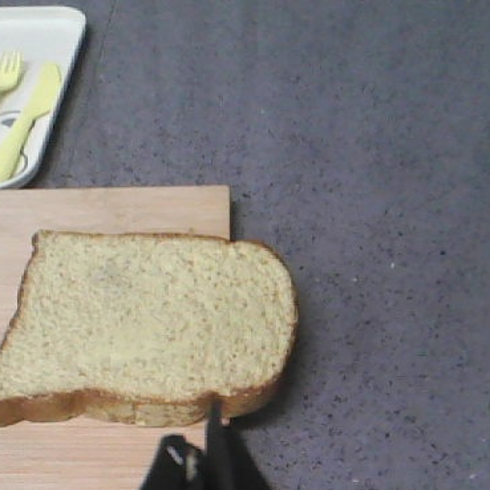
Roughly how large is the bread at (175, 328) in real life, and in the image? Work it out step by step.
Physical size ≈ 14.0 cm
Opposite edges: (8, 328), (295, 328)
Size in the image = 295 − 8 = 287 px
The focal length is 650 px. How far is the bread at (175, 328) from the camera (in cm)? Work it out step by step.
Depth = focal length × physical size / size in the image = 650 × 14.0 / 287 = 31.7 cm
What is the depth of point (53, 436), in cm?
30.1
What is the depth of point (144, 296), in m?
0.330
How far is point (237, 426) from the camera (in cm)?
31.5
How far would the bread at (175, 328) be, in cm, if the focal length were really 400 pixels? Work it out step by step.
Depth = focal length × physical size / size in the image = 400 × 14.0 / 287 = 19.5 cm
